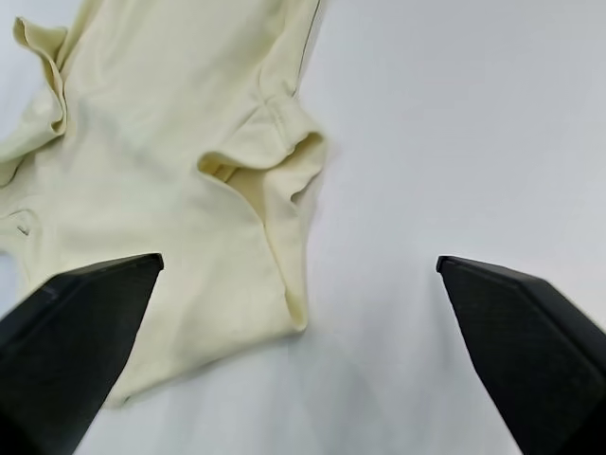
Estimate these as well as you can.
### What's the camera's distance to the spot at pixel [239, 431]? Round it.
Approximately 14 centimeters.

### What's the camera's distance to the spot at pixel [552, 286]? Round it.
It's 6 centimeters away.

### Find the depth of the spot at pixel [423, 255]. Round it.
Around 12 centimeters.

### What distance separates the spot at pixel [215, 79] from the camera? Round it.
It's about 20 centimeters away.

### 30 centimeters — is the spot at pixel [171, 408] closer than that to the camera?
Yes

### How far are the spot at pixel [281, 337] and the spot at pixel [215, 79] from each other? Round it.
It's about 18 centimeters.

